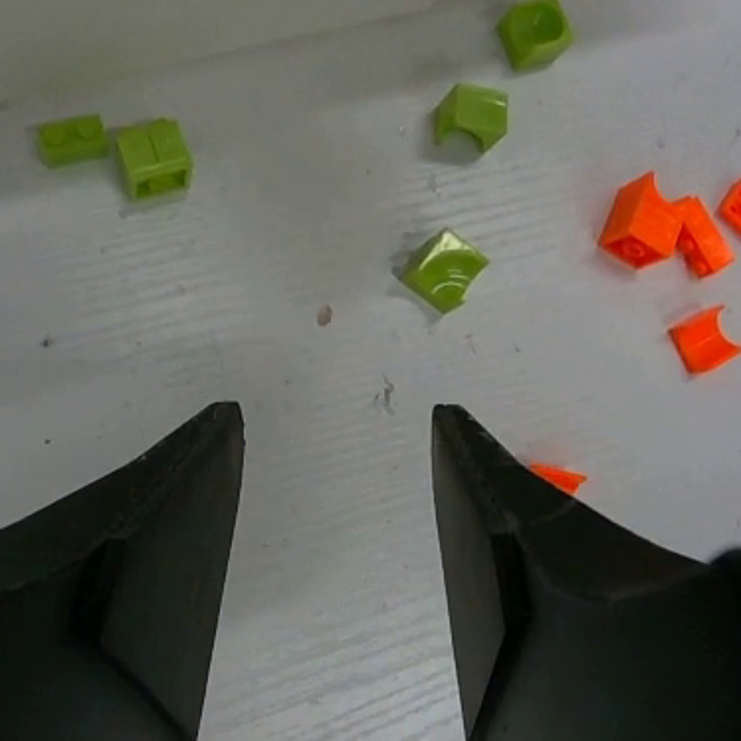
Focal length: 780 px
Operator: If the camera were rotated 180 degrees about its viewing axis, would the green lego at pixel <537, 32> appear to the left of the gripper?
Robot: Yes.
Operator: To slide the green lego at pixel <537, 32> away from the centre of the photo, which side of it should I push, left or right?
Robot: Left.
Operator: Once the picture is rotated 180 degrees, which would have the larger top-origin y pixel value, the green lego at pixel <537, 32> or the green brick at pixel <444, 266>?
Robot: The green lego.
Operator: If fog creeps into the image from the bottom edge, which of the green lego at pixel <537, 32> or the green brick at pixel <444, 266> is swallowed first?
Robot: The green brick.
